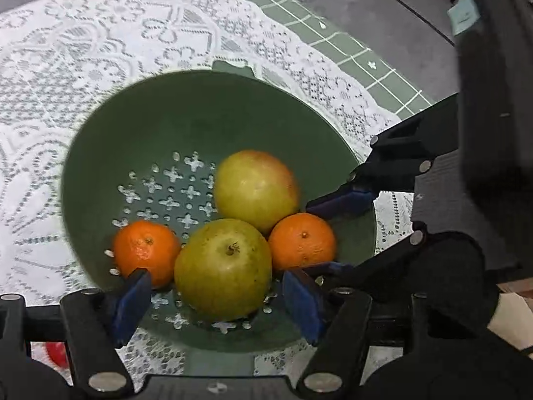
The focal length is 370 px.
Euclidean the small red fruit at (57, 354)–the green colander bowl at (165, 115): 19 cm
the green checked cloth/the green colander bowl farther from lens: The green checked cloth
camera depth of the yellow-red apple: 25 cm
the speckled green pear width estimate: 6 cm
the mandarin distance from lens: 23 cm
